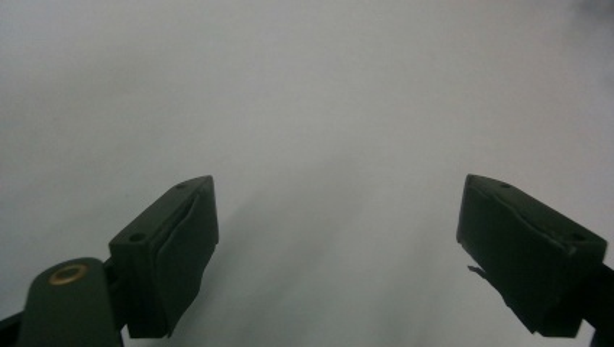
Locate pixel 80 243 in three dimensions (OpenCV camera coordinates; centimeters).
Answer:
(-8.0, 2.5, 11.0)

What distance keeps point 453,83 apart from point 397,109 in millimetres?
50

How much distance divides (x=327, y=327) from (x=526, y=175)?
144mm

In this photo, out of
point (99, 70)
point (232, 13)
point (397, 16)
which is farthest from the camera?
point (397, 16)

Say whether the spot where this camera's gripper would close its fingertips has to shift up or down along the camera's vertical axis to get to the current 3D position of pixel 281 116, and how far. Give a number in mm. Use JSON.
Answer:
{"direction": "up", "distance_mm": 34}

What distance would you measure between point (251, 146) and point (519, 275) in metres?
0.108

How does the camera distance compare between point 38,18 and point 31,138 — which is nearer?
point 31,138

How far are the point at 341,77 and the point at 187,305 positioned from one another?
0.138m

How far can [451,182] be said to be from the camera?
16.2cm

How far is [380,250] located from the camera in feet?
0.453

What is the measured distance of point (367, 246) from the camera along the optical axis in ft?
0.450

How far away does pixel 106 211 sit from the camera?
0.382ft

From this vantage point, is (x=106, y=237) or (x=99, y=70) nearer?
(x=106, y=237)

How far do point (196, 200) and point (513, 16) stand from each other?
280 millimetres

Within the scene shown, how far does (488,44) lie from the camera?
21.9cm

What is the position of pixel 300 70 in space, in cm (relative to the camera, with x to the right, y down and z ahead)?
(-0.3, -5.5, 16.7)

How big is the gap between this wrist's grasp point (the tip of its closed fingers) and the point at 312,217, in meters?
0.028

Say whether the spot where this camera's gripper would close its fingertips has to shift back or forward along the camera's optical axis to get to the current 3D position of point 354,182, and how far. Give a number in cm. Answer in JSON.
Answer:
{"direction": "forward", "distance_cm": 3.6}

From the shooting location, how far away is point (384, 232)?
5.59 inches

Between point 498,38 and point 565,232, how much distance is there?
0.700ft

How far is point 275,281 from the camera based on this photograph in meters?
0.122

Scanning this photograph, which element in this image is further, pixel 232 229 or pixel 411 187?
pixel 411 187

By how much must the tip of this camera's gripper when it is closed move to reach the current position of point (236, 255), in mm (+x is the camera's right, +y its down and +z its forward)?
(-38, 26, 10)

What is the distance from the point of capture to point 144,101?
13.8 cm

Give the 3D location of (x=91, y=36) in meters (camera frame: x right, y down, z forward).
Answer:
(-0.099, -0.063, 0.144)

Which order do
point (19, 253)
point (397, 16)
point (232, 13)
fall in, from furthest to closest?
point (397, 16)
point (232, 13)
point (19, 253)

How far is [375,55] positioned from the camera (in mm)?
186
